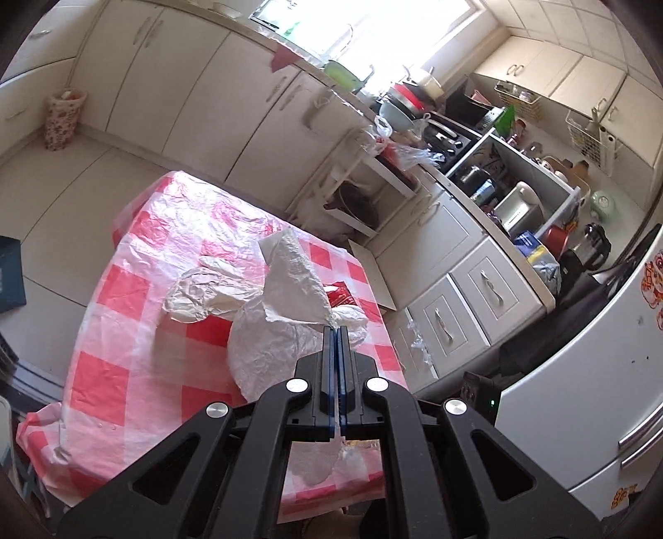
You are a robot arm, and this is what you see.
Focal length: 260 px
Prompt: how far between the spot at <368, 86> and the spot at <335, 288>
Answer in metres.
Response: Approximately 1.541 metres

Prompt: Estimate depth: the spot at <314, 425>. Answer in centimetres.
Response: Approximately 6.5 centimetres

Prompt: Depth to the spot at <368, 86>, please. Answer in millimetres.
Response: Approximately 1357 millimetres

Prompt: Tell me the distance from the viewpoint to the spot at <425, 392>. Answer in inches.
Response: Approximately 34.8 inches

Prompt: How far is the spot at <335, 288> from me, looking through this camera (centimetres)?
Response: Approximately 47.0 centimetres

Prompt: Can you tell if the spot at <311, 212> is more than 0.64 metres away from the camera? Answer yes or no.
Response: Yes

